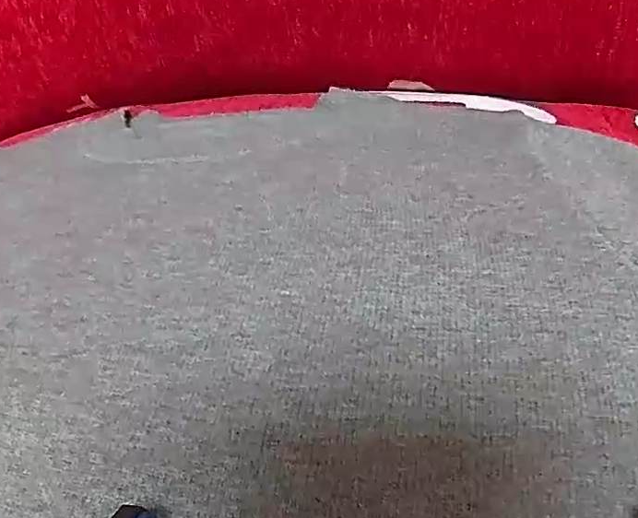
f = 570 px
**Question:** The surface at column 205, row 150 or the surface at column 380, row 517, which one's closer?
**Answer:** The surface at column 380, row 517.

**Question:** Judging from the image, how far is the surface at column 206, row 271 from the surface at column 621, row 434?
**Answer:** 130mm.

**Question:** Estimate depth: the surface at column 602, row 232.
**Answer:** 183mm.

